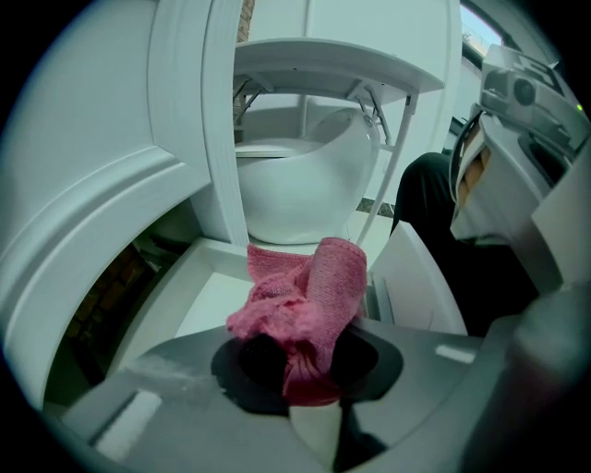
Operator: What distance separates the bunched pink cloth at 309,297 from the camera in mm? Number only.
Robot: 72
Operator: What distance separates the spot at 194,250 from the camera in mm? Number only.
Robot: 156
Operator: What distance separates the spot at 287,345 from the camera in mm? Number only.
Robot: 63
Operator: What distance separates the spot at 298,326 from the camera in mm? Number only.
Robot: 64
